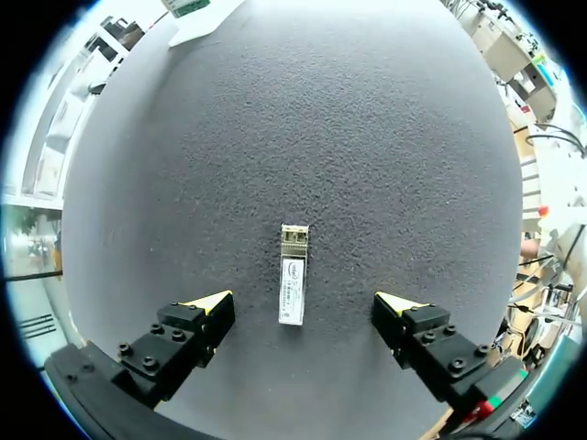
The z-distance from the camera to the optical module seen at 292,275 is 9.7 cm.
The point at 143,250 is at a depth of 11.2 cm.
In this image, the depth of the point at 252,348 is roughly 10.4 cm.
In camera coordinates, the point at 329,175 has a depth of 10.7 cm.
The point at 389,291 is at a depth of 10.1 cm.
A string stretched from the optical module seen at 292,275 to the point at 252,348 would measure 6.2 cm.
The point at 426,104 lies at roughly 10.5 cm from the camera.
